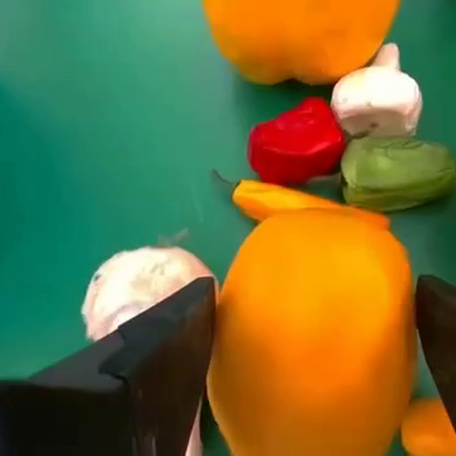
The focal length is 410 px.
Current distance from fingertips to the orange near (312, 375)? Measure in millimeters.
My estimate: 24 millimeters.

